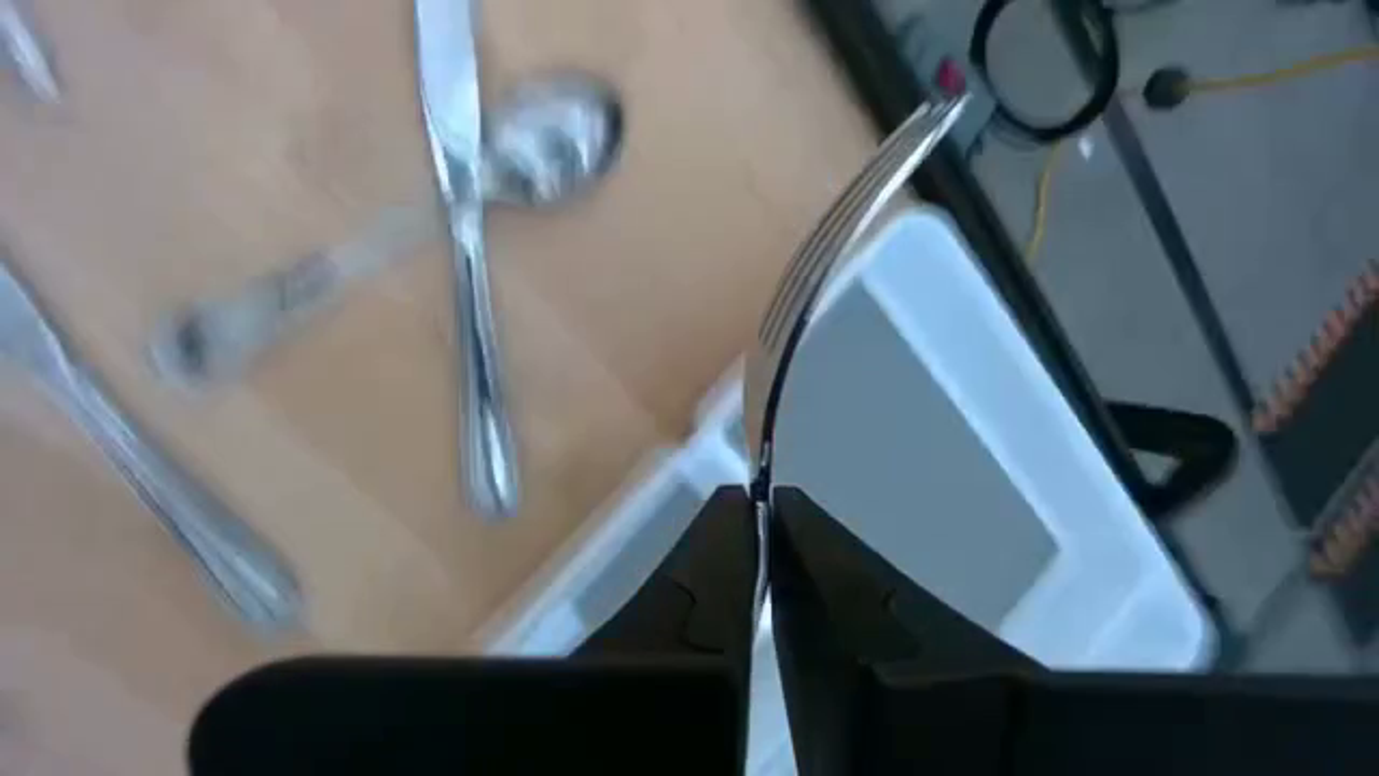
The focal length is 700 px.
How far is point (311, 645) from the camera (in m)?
0.243
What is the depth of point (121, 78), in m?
0.205
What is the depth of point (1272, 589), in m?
2.044
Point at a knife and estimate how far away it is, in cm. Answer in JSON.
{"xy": [447, 61], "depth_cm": 23.6}
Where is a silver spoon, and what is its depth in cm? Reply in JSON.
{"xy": [552, 149], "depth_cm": 25.3}
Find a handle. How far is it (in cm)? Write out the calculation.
Position in the image: (490, 451)
Endpoints: (454, 207), (497, 518)
Apparent size = √((497 - 454)² + (518 - 207)²) = 314 px
Actual size ≈ 11.4 cm
Depth = focal length · actual size / apparent size = 700 · 11.4 / 314 = 25.4 cm
